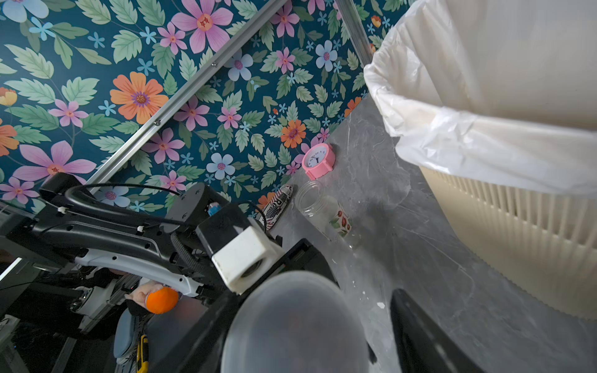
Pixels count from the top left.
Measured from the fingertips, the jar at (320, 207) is 0.278 meters away.
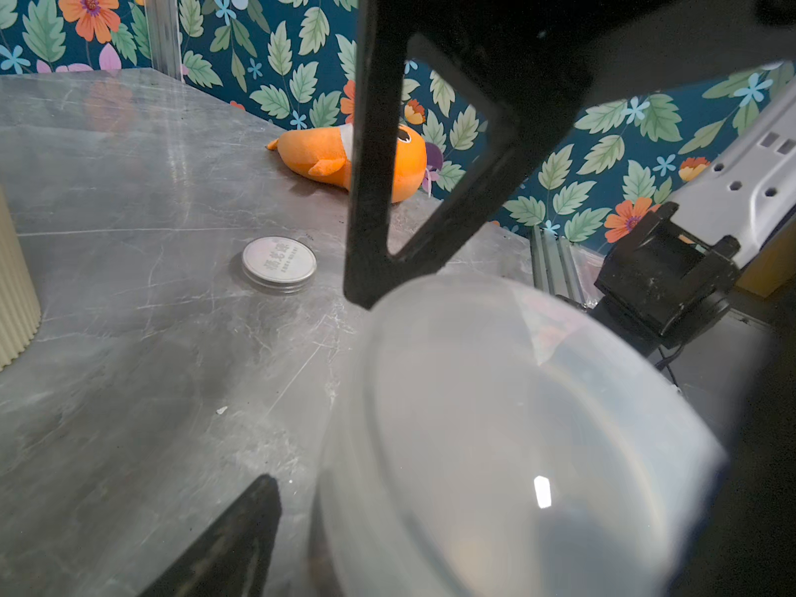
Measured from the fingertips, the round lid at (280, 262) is 0.263 meters away.
